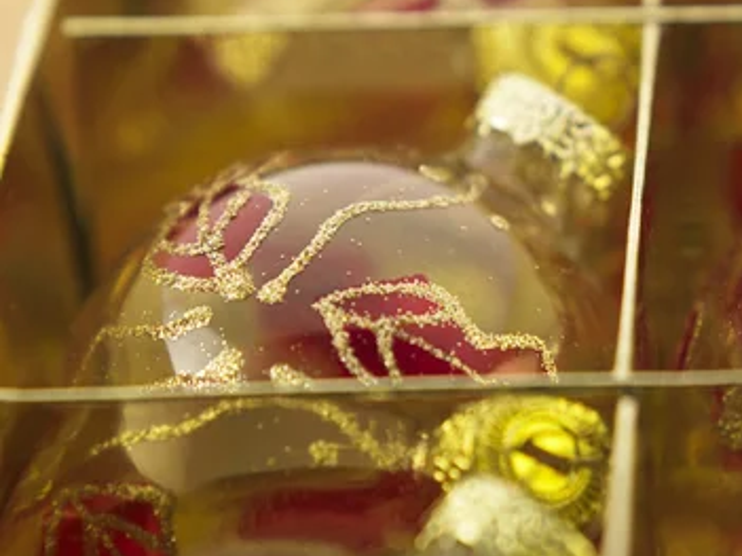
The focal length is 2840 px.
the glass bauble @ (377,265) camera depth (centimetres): 32
